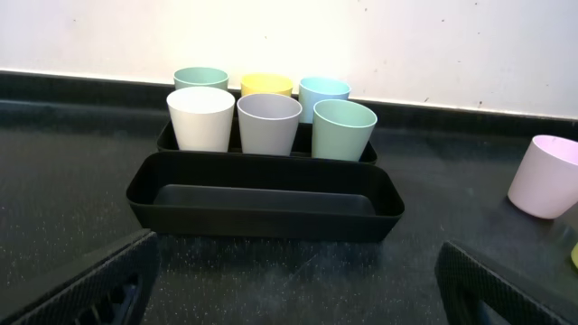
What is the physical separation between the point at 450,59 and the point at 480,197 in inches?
9.08

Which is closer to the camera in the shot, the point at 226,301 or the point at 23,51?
the point at 226,301

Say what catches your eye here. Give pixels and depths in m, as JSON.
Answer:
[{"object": "black tray", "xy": [264, 196], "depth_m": 0.347}, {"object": "pink cup", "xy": [546, 177], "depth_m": 0.358}]

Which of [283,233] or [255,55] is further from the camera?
[255,55]

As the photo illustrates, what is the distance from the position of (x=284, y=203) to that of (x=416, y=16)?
347mm

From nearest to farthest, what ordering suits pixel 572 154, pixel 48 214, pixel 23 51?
1. pixel 48 214
2. pixel 572 154
3. pixel 23 51

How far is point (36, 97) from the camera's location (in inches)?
18.41

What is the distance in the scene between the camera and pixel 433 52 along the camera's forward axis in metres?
0.468

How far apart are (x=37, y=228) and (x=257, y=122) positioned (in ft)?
0.776

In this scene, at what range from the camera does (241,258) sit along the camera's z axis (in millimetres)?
272

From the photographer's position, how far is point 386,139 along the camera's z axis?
0.524 m

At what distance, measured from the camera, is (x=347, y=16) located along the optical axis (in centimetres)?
42.8

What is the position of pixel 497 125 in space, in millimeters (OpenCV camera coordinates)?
(399, -71, 540)

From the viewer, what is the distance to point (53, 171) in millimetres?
346

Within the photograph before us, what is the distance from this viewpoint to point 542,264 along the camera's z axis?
0.989 ft

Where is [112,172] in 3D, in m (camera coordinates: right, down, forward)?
(-0.208, 0.012, 0.355)

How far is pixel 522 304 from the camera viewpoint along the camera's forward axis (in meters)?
0.063

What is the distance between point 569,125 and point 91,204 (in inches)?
31.32
